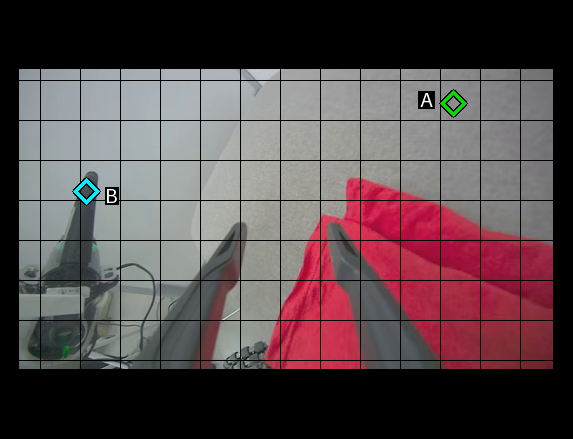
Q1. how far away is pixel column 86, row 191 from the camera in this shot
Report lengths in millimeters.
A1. 187

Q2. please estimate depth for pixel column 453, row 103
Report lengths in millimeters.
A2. 174

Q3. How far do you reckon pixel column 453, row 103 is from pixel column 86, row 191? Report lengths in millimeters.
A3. 347

